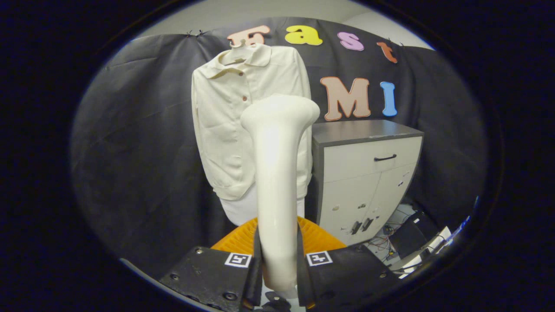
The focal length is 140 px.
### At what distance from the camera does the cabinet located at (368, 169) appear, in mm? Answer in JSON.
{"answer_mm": 447}

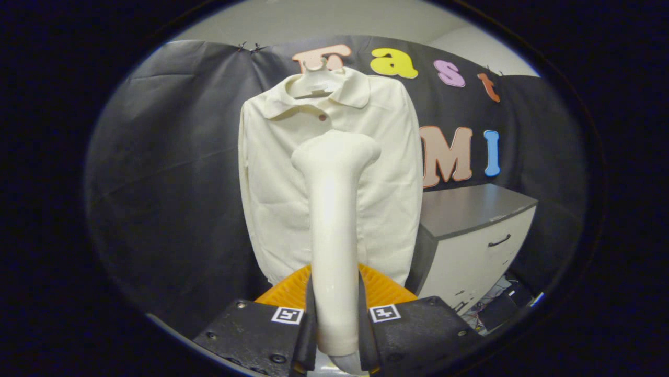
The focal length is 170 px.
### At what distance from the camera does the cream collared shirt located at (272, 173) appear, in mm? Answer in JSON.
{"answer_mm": 329}

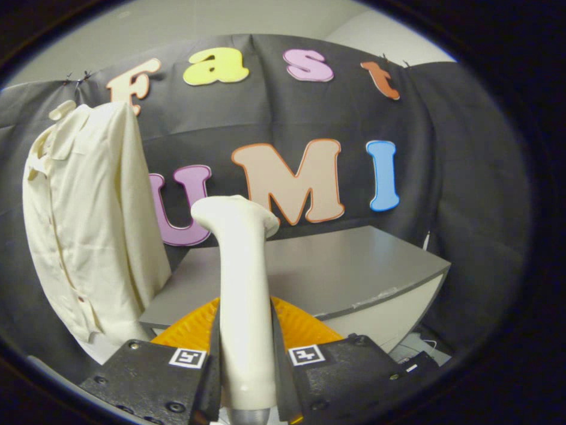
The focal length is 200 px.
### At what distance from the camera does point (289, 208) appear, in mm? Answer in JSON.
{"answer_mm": 615}

